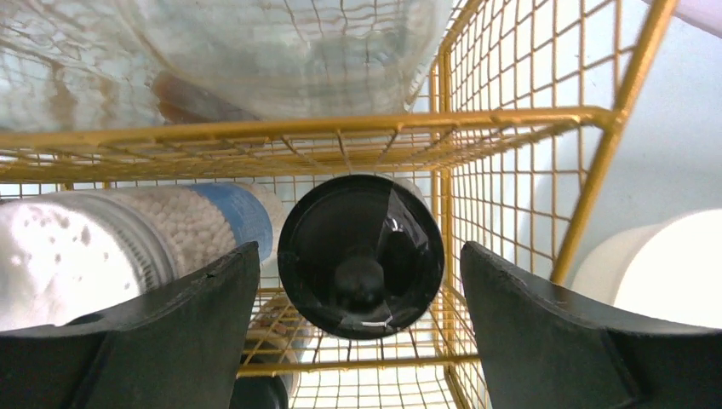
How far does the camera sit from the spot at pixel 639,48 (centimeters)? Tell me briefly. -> Roughly 7.0 cm from the viewpoint.
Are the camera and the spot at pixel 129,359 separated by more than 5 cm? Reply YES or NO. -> YES
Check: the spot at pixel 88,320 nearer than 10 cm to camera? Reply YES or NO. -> YES
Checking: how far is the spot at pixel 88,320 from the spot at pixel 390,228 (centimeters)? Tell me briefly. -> Roughly 8.7 cm.
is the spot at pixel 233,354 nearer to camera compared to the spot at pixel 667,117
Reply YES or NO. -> YES
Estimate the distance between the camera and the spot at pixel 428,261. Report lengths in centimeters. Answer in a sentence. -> The spot at pixel 428,261 sits about 12.9 cm away.
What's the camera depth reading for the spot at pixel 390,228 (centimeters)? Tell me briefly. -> 12.9 cm or so.
